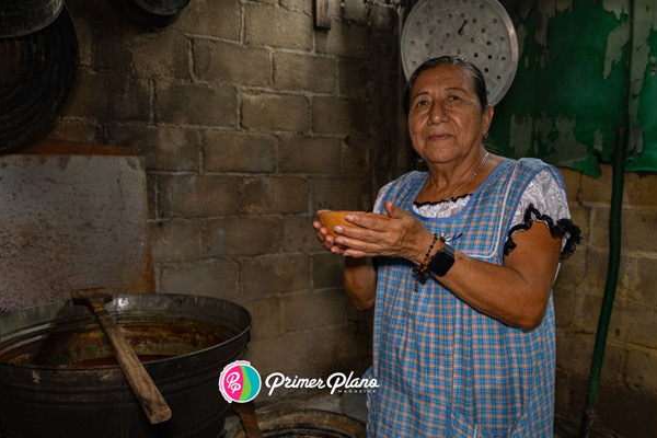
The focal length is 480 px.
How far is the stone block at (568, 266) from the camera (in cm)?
261.1
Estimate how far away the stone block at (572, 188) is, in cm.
259.6
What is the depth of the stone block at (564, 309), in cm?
265.6
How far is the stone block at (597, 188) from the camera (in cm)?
249.4
